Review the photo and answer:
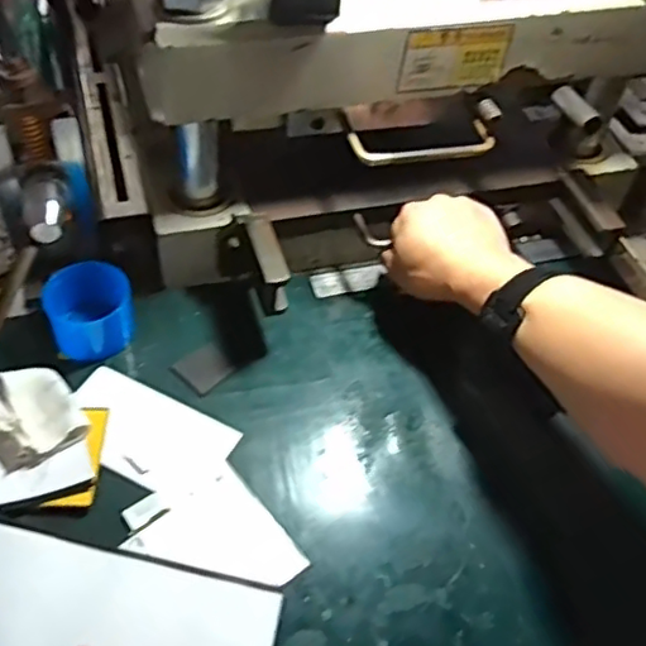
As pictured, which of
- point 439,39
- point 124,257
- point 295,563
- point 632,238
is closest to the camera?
point 295,563

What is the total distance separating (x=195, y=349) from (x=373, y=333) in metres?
0.150

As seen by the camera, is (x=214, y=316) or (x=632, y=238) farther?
(x=632, y=238)

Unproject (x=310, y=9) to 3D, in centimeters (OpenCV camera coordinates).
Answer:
(-0.9, -20.8, 48.8)

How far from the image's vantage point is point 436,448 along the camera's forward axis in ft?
1.832

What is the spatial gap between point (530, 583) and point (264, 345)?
263 millimetres

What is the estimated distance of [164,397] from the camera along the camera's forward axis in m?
0.561

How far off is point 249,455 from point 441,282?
0.192m

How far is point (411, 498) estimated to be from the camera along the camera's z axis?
0.528m

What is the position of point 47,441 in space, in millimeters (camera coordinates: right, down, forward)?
(-194, 84, 506)

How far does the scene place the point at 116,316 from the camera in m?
0.573

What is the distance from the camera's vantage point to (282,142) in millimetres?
610

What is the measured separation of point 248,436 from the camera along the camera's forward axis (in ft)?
1.801

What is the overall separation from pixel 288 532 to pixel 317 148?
1.016 feet

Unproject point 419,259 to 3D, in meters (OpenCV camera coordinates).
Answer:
(0.073, -0.048, 0.567)

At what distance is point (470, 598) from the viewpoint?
48.5cm

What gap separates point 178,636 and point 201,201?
33.8cm

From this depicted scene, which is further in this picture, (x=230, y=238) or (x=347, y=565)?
(x=230, y=238)

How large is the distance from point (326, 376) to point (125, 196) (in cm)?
22.6

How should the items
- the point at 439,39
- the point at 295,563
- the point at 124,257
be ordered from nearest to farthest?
the point at 295,563 → the point at 439,39 → the point at 124,257

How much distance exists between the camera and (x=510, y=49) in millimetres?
567

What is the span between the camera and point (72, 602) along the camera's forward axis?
0.450m

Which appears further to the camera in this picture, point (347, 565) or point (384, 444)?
point (384, 444)
